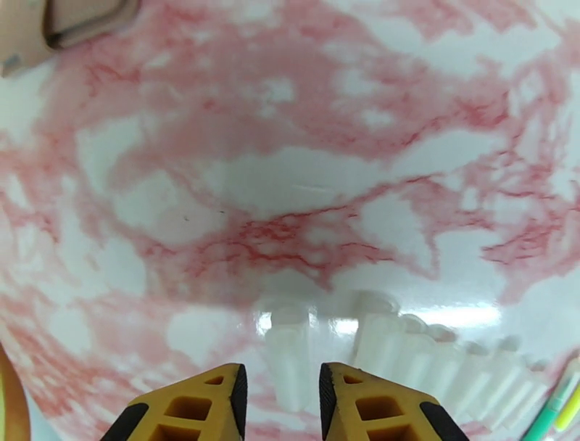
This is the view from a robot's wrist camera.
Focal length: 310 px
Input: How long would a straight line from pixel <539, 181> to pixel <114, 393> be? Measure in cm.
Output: 24.0
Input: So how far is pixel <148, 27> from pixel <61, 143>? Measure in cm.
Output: 6.3
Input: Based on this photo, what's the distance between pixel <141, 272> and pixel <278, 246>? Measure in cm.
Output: 5.8
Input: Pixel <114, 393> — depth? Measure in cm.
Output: 14.3
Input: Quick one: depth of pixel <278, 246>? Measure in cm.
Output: 10.3
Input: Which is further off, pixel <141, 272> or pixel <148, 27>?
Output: pixel <141, 272>
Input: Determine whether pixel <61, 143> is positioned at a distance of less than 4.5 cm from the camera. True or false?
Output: False.
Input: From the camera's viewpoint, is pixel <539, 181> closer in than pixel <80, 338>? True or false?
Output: True.
